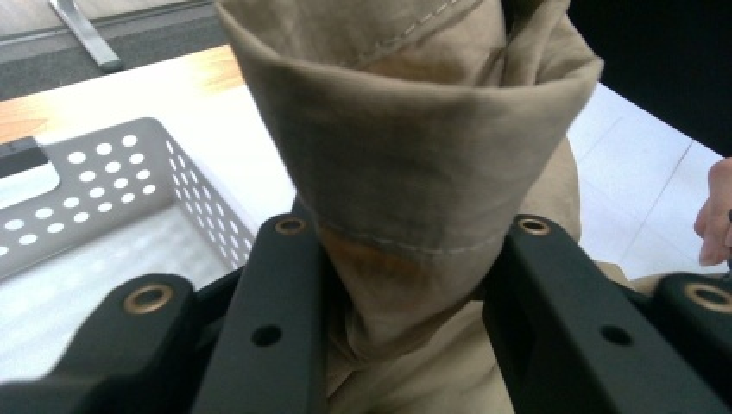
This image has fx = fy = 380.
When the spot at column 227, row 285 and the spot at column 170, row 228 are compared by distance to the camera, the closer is the spot at column 227, row 285.
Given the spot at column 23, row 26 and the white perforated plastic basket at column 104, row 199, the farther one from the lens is the spot at column 23, row 26.
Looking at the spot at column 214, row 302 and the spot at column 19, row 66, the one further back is the spot at column 19, row 66.
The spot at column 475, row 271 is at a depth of 7.3 centimeters.
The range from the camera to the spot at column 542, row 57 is 6.9 centimeters.
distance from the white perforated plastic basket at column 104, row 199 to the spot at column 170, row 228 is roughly 4.6 centimeters
